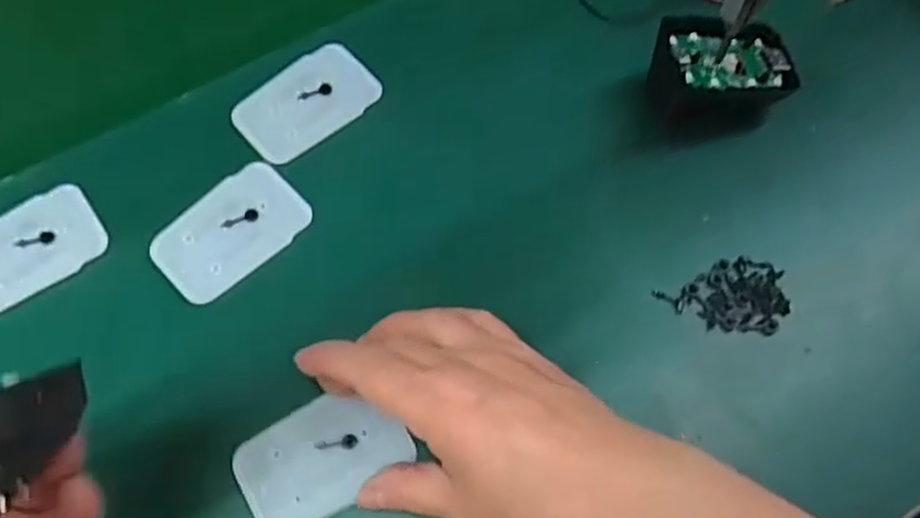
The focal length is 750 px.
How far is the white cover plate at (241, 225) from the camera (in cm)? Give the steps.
Opposite edges: (170, 282), (290, 184)
Actual span ≈ 7.3 cm
Apparent span = √((290 − 170)² + (282 − 184)²) = 155 px
Distance = focal length × actual span / apparent span = 750 × 7.3 / 155 = 35.3 cm
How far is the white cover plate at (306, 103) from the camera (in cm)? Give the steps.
Opposite edges: (250, 145), (362, 63)
Actual span ≈ 7.0 cm
Apparent span = √((362 − 250)² + (145 − 63)²) = 139 px
Distance = focal length × actual span / apparent span = 750 × 7.0 / 139 = 37.8 cm
